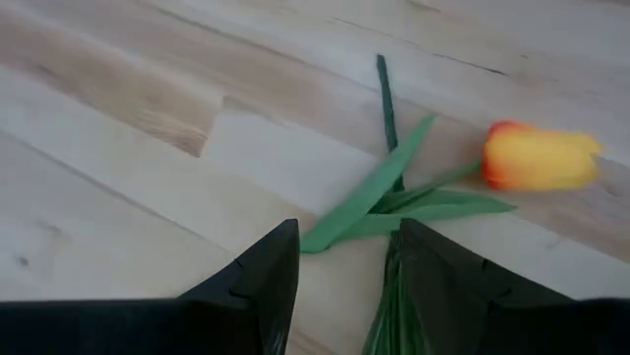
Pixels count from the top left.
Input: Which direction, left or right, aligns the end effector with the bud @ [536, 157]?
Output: Hmm, right.
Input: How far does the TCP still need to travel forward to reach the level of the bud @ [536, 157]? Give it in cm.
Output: I'd say 3.9 cm.
